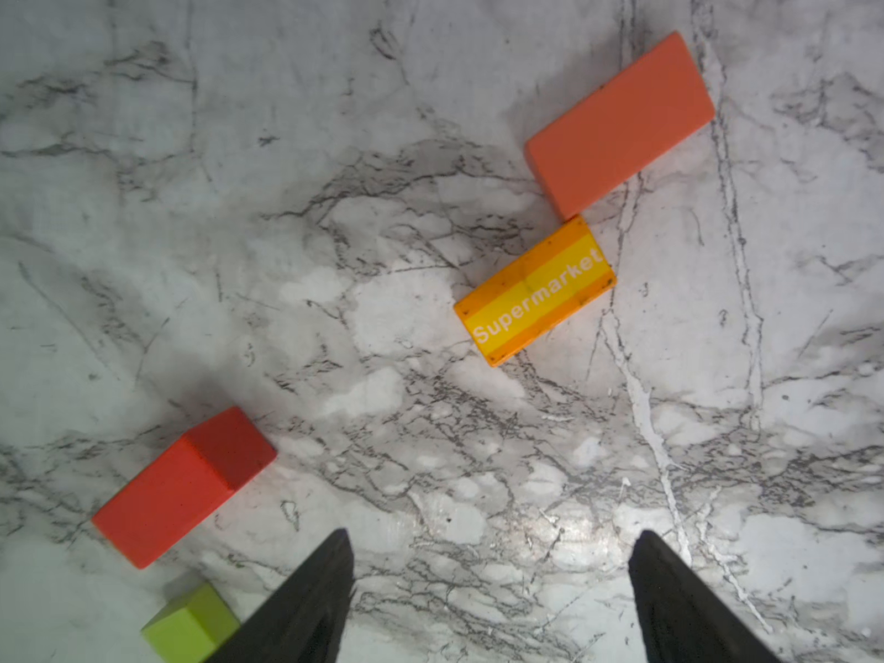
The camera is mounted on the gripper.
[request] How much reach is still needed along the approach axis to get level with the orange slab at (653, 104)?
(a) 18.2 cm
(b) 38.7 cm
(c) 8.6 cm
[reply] (c) 8.6 cm
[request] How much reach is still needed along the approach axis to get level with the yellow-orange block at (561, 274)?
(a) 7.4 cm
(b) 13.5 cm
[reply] (a) 7.4 cm
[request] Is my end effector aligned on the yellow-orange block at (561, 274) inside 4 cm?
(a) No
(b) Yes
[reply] (a) No
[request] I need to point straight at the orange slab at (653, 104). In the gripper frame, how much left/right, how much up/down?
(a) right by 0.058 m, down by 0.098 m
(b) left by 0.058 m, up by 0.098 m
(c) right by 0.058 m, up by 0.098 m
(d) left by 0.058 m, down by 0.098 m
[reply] (c) right by 0.058 m, up by 0.098 m
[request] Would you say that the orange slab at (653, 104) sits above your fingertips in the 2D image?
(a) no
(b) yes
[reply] (b) yes
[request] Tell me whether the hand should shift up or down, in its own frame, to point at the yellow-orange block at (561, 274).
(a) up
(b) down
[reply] (a) up
